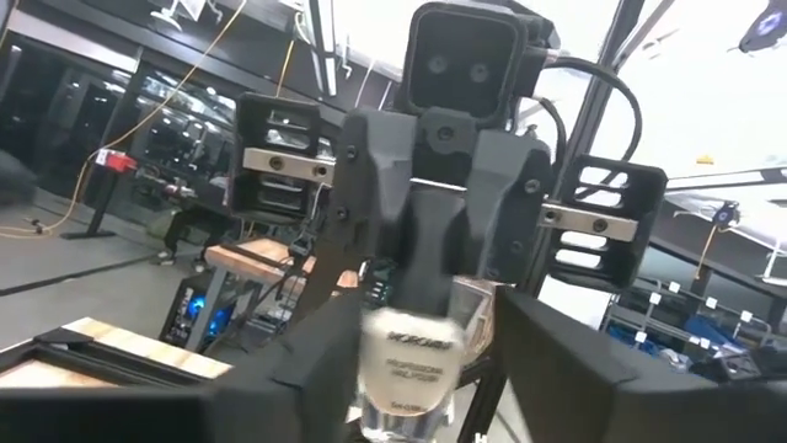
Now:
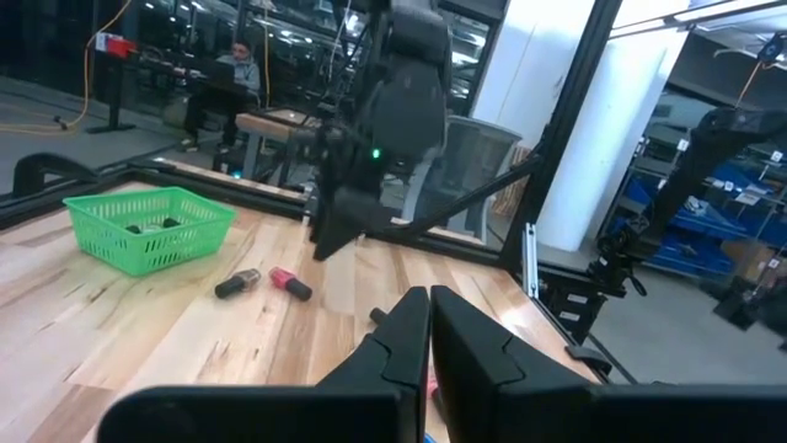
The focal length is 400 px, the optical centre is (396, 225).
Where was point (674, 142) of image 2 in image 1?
[647, 293]
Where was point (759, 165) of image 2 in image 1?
[731, 321]
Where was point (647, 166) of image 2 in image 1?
[623, 316]
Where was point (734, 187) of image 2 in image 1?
[710, 345]
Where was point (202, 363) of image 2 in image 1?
out of view
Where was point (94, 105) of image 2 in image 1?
[80, 209]
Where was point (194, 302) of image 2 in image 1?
out of view
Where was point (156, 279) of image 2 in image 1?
out of view
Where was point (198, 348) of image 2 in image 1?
out of view
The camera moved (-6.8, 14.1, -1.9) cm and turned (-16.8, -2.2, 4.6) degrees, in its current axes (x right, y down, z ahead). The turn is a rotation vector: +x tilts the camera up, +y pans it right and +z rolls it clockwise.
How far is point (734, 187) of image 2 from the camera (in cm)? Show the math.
Same point in image 1: (710, 345)
Lens distortion: small
Corrected for the turn = (710, 345) rotated by (16.8, 2.2, -4.6) degrees = (728, 200)
Shift in y = 200 - 187 = 13 px
Pixels from centre = 200 - 225 = -25 px
Depth = (focal length * move down - pixels from centre * move ahead) / shift = (400 * 14.1 - (-25) * (-1.9)) / 13 = (5640 - 47.5) / 13 = 5592.5 / 13 = 430.2 cm
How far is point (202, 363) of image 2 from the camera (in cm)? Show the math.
Same point in image 1: out of view, so can't triangulate
Depth by eye ≈ 34.1 cm
